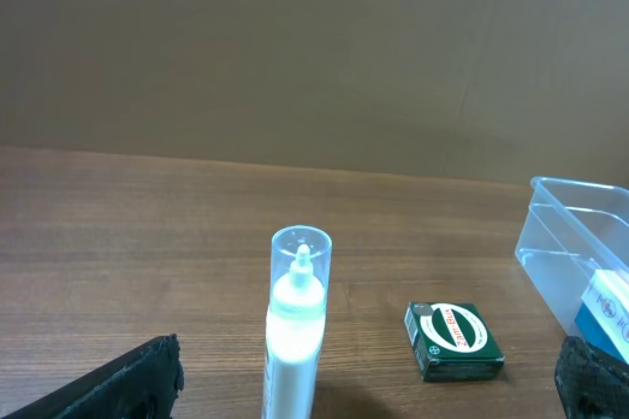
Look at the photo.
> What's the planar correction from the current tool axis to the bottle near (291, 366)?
Left: 3.6 cm, down: 7.0 cm.
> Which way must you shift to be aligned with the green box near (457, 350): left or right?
Right.
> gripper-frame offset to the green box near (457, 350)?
Right: 6.7 cm, down: 15.2 cm, forward: 15.5 cm.
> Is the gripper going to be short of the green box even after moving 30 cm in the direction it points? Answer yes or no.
No.
